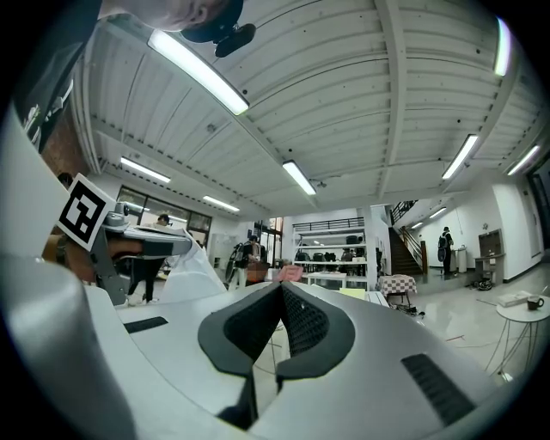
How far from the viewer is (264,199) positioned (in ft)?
13.386

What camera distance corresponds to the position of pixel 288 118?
148.2 centimetres

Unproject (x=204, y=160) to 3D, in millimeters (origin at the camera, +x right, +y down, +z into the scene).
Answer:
(-1583, -1194, 2286)

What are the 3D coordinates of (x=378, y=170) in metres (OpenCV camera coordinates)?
(2.024, -1.012, 2.266)

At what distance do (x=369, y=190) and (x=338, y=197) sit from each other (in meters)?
0.890

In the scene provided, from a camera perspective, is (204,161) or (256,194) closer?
(204,161)

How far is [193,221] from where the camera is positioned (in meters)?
4.443

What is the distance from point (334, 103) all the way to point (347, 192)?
253.1 centimetres

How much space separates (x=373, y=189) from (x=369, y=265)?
6.459ft

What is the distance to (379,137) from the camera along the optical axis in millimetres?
1521

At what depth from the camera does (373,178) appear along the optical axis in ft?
8.369

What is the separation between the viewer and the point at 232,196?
11.883ft

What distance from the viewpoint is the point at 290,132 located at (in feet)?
5.632

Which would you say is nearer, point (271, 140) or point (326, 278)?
point (271, 140)

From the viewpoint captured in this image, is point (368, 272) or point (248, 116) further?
point (368, 272)

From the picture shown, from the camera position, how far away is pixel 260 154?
2.162m

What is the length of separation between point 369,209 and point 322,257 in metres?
1.872

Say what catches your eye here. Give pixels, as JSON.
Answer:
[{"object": "paper", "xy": [186, 273]}]
